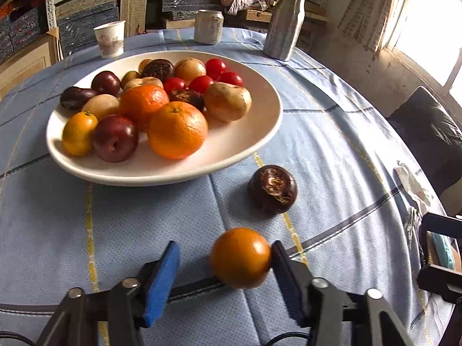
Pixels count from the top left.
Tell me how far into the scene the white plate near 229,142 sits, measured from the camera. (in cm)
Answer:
18 cm
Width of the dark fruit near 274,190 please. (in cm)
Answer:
4 cm
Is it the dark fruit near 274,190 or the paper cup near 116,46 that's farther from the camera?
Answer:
the paper cup
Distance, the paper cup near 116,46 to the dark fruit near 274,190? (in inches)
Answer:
17 in
